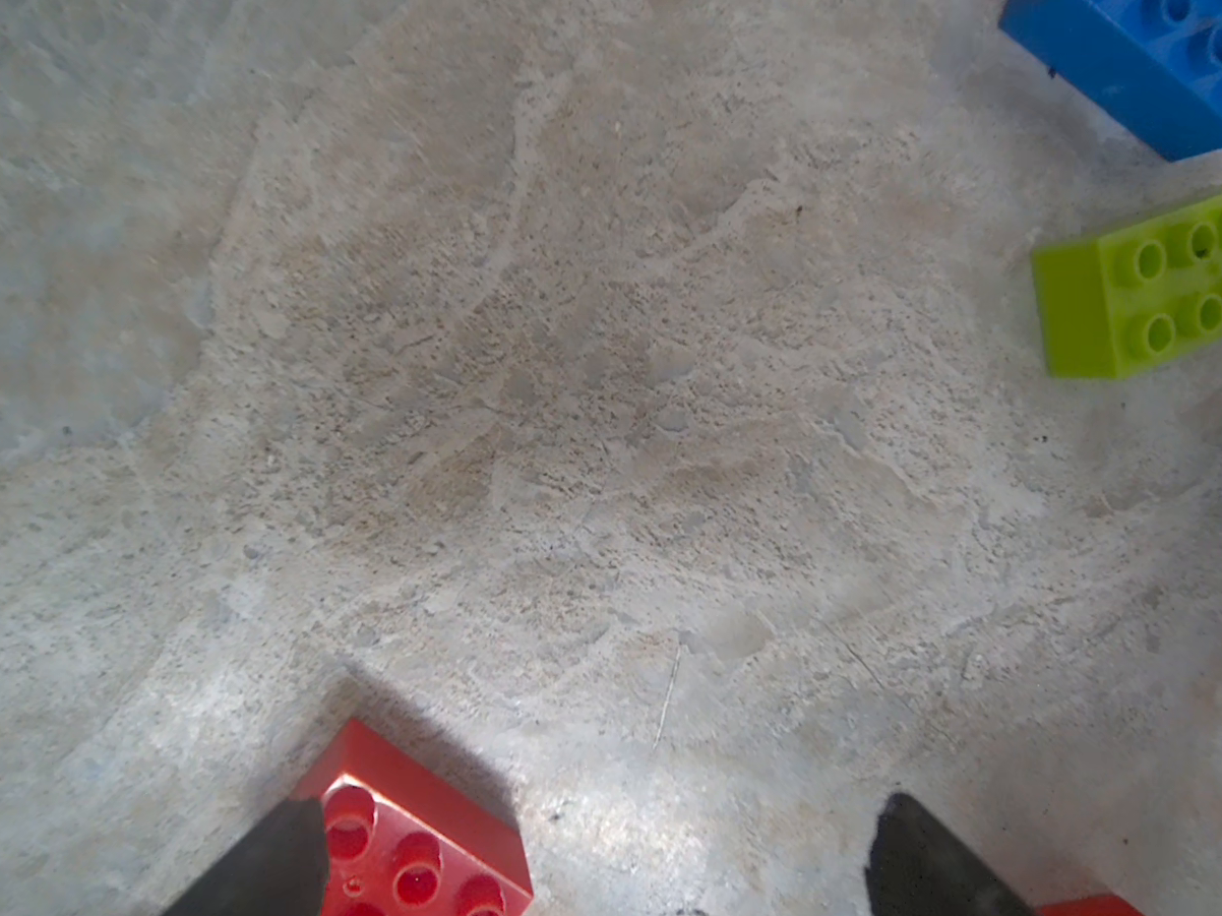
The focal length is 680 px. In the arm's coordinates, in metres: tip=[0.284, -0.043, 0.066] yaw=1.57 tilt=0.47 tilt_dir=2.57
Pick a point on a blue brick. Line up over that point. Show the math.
Blue brick: pixel (1157, 14)
Where the gripper would land: (531, 659)
Error right in the picture ≈ 0.132 m
Error up in the picture ≈ 0.129 m
Picture right, in the arm's axes = (cos(yaw), sin(yaw)) = (cos(1.57), sin(1.57)) = (0.001, 1.000)
Picture up, in the arm's axes = (-sin(yaw), cos(yaw)) = (-1.000, 0.001)
Move = error right × picture right + error up × picture up = 0.132 × (0.001, 1.000) + 0.129 × (-1.000, 0.001) = (-0.129, 0.132) m
New position = tip + move = (0.284, -0.043) + (-0.129, 0.132) = (0.155, 0.089) m
Distance to move = √((-0.129)² + 0.132²) = 0.185 m
Lined up before moving (within 0.02 m)? 0.185 ≥ 0.02, so no
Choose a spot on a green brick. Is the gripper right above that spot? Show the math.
Green brick: pixel (1150, 290)
Where the gripper would land: (531, 659)
Error right in the picture ≈ 0.141 m
Error up in the picture ≈ 0.075 m
Picture right, in the arm's axes = (cos(yaw), sin(yaw)) = (cos(1.57), sin(1.57)) = (0.001, 1.000)
Picture up, in the arm's axes = (-sin(yaw), cos(yaw)) = (-1.000, 0.001)
Move = error right × picture right + error up × picture up = 0.141 × (0.001, 1.000) + 0.075 × (-1.000, 0.001) = (-0.075, 0.141) m
New position = tip + move = (0.284, -0.043) + (-0.075, 0.141) = (0.209, 0.098) m
Distance to move = √((-0.075)² + 0.141²) = 0.160 m
Lined up (within 0.02 m)? 0.160 ≥ 0.02, so no
